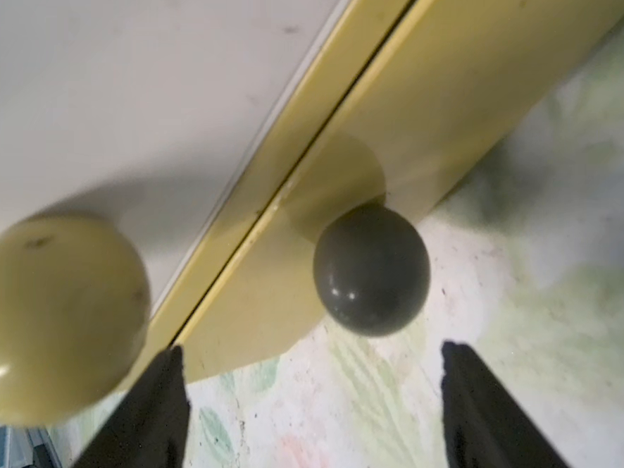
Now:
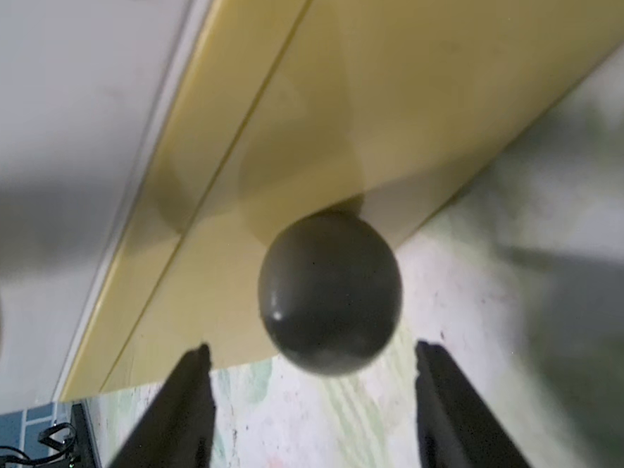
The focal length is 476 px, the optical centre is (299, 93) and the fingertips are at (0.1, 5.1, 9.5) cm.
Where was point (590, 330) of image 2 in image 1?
[560, 263]
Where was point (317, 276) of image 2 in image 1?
[366, 255]
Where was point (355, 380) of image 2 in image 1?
[367, 345]
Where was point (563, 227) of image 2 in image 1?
[536, 190]
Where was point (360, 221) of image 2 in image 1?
[387, 209]
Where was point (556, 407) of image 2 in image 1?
[539, 327]
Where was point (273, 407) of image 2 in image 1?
[283, 389]
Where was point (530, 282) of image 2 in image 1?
[514, 236]
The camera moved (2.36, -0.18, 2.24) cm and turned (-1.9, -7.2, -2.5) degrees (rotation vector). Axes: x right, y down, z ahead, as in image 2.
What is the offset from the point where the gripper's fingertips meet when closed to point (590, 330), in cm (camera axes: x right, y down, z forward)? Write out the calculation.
In image 1: (560, 263)
Lens distortion: small
Corrected for the turn = (560, 263) rotated by (1.9, 7.2, 2.5) degrees = (632, 272)
Parallax in y = 272 - 330 = -58 px
Pixels from centre = 272 - 93 = 179 px
Depth = (focal length * move down - pixels from centre * move ahead) / parallax = (476 * (-0.18) - 179 * 2.24) / (-58) = (-85.68 - 400.96) / (-58) = -486.64 / (-58) = 8.4 cm
Right of the camera ~ 5.1 cm
Down from the camera ~ 3.9 cm
Offset = (right, down, depth) - fingertips = (5.1, 3.9, 8.4) - (0.1, 5.1, 9.5) = (5.0, -1.2, -1.1) cm
Between the fingers? no
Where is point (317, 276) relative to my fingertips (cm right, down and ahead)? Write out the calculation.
In image 1: (366, 255)
Lens distortion: small
Corrected for the turn = (366, 255) rotated by (1.9, 7.2, 2.5) degrees = (420, 245)
Parallax in x = 420 - 317 = 103 px
Pixels from centre = 420 - 299 = 121 px
Depth = (focal length * move right - pixels from centre * move ahead) / parallax = (476 * 2.36 - 121 * 2.24) / 103 = (1123.36 - 271.04) / 103 = 852.32 / 103 = 8.3 cm
Right of the camera ~ 0.3 cm
Down from the camera ~ 3.0 cm
Offset = (right, down, depth) - fingertips = (0.3, 3.0, 8.3) - (0.1, 5.1, 9.5) = (0.2, -2.1, -1.2) cm
Between the fingers? no
